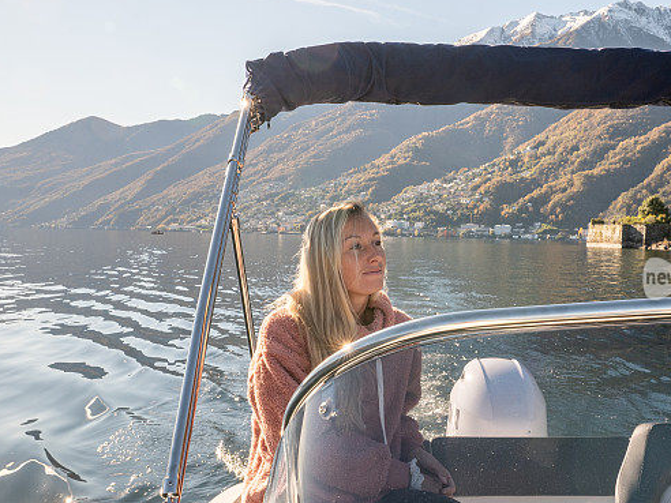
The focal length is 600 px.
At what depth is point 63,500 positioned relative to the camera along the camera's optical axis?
5.66 metres

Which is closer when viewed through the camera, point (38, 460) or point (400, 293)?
point (38, 460)

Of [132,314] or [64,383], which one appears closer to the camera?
[64,383]

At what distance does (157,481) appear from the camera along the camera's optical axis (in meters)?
6.09

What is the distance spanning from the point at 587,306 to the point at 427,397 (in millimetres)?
319

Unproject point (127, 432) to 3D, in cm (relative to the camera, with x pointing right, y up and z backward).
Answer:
(-250, -222, -749)

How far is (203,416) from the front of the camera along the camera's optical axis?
798 cm

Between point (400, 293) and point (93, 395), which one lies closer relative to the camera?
point (93, 395)

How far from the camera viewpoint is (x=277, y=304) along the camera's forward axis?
240cm

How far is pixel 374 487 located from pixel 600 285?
24.4 metres

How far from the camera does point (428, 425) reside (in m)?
0.89

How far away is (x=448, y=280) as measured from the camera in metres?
25.0

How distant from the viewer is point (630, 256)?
1694 inches

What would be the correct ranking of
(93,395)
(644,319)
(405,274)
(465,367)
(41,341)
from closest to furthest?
(644,319)
(465,367)
(93,395)
(41,341)
(405,274)

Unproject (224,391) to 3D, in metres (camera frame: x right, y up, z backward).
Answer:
(-1.64, -2.11, -9.10)

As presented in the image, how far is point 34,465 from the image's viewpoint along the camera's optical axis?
253 inches

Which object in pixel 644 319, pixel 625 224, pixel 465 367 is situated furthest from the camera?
pixel 625 224

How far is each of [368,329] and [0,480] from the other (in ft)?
17.7

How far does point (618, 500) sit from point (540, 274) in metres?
28.6

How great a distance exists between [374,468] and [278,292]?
21094mm

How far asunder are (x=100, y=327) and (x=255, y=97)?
13405 mm

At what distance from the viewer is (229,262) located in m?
32.2

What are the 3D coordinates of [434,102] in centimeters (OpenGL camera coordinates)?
(43, 64, -259)
